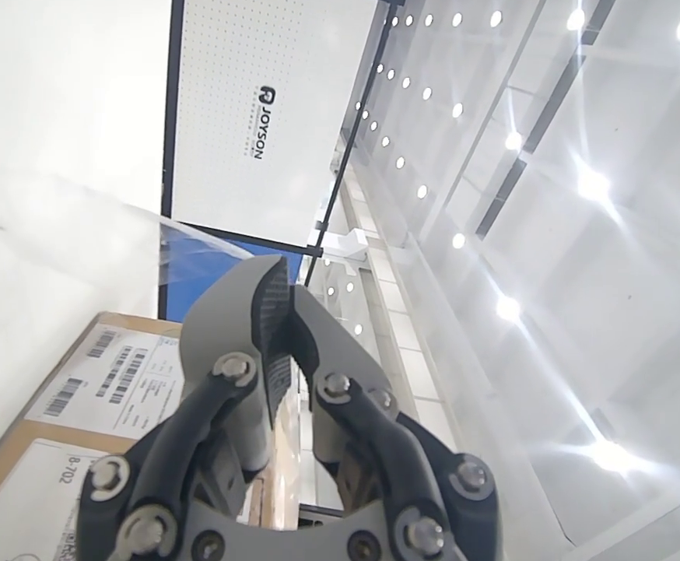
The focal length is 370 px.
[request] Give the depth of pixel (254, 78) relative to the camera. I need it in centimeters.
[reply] 195.5cm
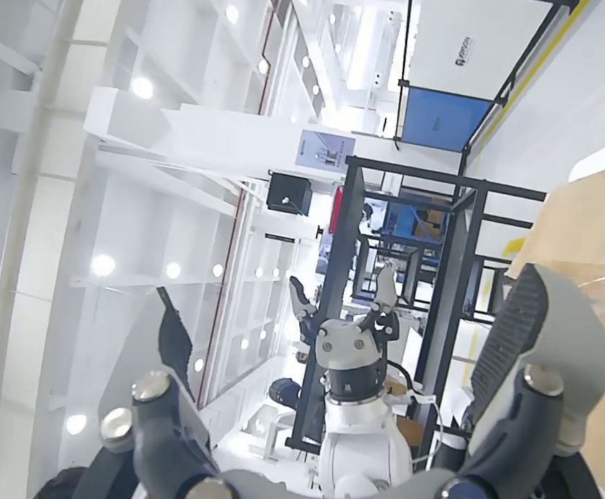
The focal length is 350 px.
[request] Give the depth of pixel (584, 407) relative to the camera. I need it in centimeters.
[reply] 6.6cm
